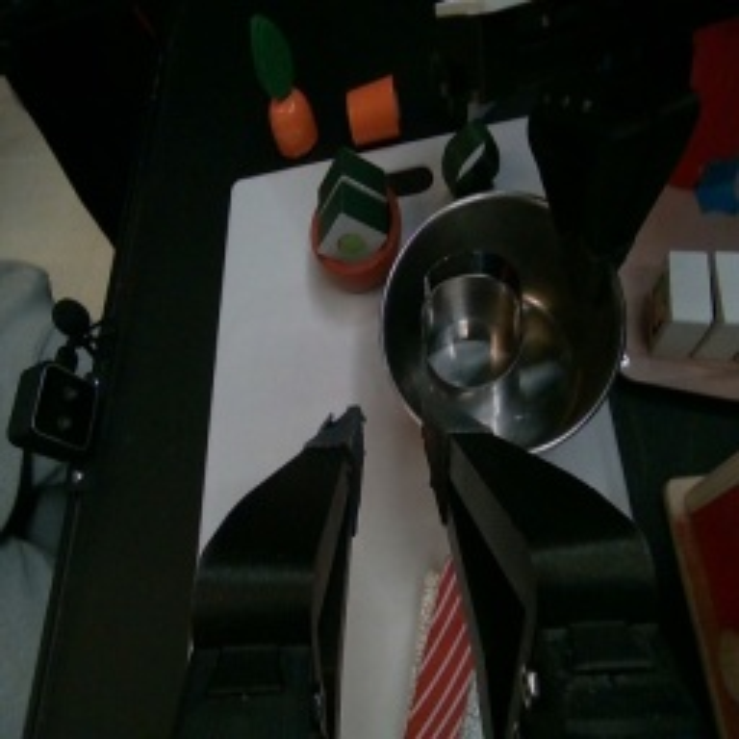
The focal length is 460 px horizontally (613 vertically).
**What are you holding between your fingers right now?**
I'm not holding anything; my fingers are open and the space between them is empty.

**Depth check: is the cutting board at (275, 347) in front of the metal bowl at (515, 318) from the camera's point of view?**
nope

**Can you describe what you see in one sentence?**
A black gripper reaches over a white cutting board on a dark table, with a metal bowl holding a smaller metal container, a small reddish pot with green and white pieces in it, and orange toy carrot pieces nearby.

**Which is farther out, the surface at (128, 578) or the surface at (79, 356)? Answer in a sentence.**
Looking at the surface at (128, 578) and the surface at (79, 356), the one further back is the surface at (79, 356).

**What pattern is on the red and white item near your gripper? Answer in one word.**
Stripes

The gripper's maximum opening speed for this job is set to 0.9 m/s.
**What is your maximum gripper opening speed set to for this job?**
It is set to 0.9 m/s.

